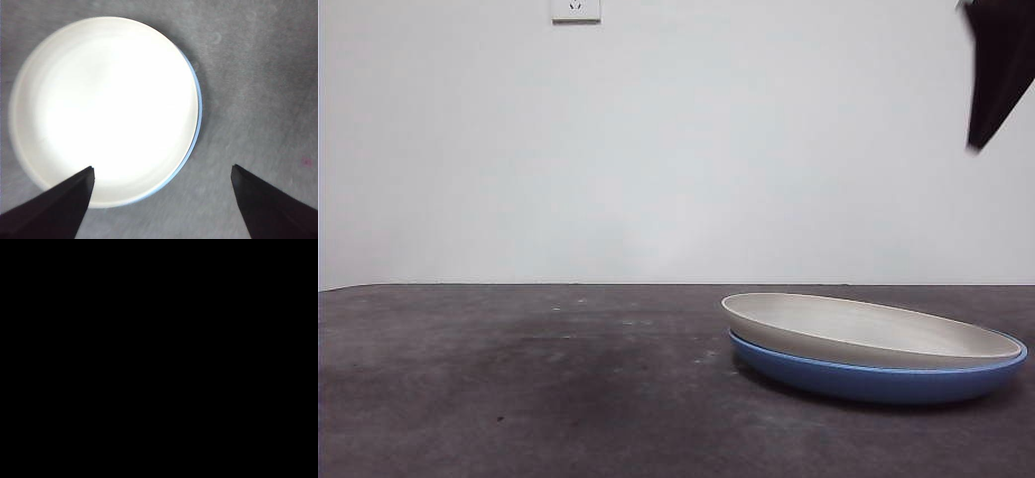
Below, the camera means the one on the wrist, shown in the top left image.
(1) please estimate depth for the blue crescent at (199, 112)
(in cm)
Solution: 23.7 cm
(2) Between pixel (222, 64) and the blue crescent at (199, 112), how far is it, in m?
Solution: 0.068 m
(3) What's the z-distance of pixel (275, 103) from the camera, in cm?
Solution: 24.9 cm
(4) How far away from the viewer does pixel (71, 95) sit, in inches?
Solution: 10.8 in
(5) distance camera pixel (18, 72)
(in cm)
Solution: 29.7 cm
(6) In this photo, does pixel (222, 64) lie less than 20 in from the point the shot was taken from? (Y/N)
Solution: Y
